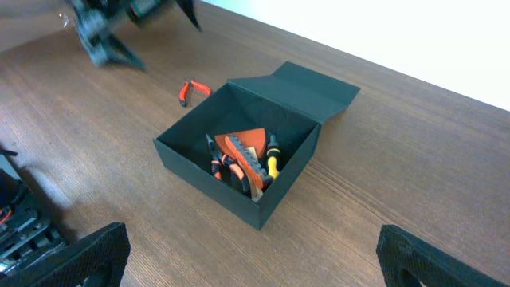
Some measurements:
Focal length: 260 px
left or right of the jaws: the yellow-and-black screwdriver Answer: Right
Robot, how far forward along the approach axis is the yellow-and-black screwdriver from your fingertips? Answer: Approximately 346 millimetres
